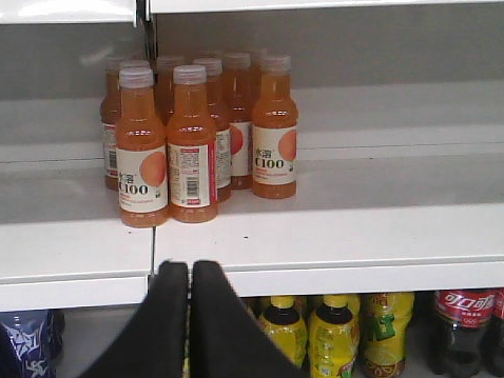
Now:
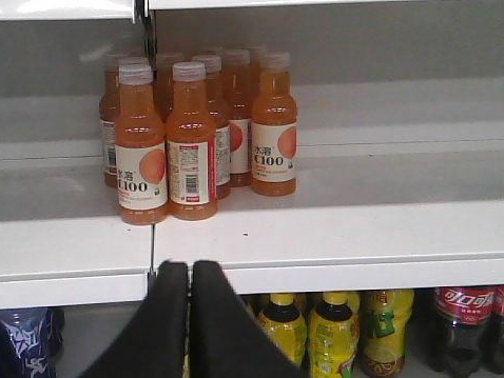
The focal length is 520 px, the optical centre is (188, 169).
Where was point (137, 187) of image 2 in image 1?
[138, 190]
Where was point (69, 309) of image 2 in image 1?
[69, 311]
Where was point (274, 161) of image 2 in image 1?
[275, 164]
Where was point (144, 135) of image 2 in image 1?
[145, 138]
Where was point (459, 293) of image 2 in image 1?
[459, 296]
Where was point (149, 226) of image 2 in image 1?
[149, 229]
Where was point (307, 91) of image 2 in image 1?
[307, 94]
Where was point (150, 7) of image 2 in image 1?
[151, 11]
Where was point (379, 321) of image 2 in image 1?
[379, 324]
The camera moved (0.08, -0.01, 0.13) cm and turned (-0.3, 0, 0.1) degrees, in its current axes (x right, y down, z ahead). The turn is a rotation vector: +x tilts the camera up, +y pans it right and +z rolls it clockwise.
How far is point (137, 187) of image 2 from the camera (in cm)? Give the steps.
In image 1: (138, 190)
Lens distortion: small
Corrected for the turn = (138, 190) rotated by (0.3, 0, -0.1) degrees = (138, 187)
Shift in x = 138 - 137 = 1 px, too small to triangulate
Depth by eye ≈ 64.3 cm
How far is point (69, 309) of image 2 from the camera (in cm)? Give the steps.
In image 1: (69, 311)
Lens distortion: small
Corrected for the turn = (69, 311) rotated by (0.3, 0, -0.1) degrees = (69, 308)
Shift in y = 308 - 309 = -1 px, too small to triangulate
Depth by eye ≈ 97.7 cm
